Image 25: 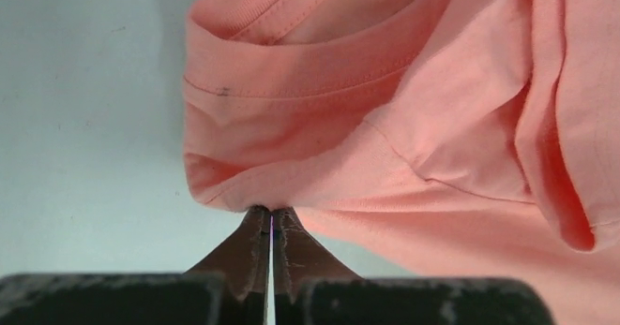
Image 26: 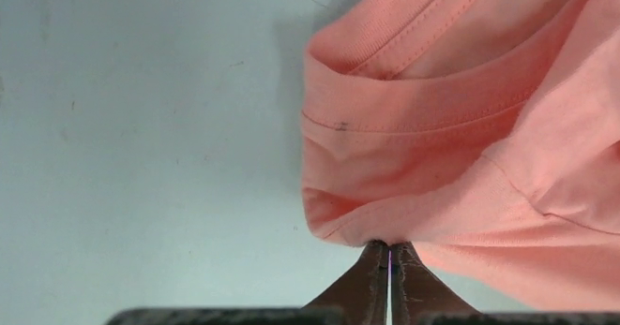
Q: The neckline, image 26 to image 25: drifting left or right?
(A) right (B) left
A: (B) left
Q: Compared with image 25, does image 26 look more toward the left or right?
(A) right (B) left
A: (B) left
